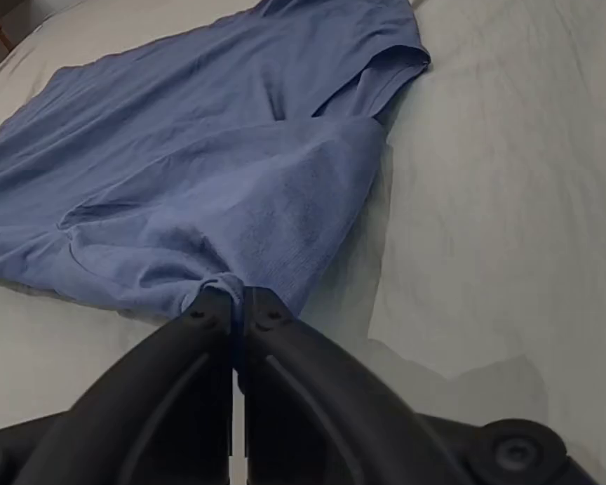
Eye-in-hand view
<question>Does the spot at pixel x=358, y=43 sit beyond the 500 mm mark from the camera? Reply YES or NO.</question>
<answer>NO</answer>
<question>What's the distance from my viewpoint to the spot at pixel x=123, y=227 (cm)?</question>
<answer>I'd say 25.8 cm.</answer>
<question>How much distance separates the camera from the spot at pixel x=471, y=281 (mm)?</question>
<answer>I'd estimate 215 mm.</answer>
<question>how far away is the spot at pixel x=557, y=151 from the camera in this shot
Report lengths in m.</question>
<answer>It's 0.236 m away.</answer>
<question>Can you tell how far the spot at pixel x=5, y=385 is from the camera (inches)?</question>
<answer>9.9 in from the camera.</answer>
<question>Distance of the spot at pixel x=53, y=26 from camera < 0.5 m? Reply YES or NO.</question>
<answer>NO</answer>
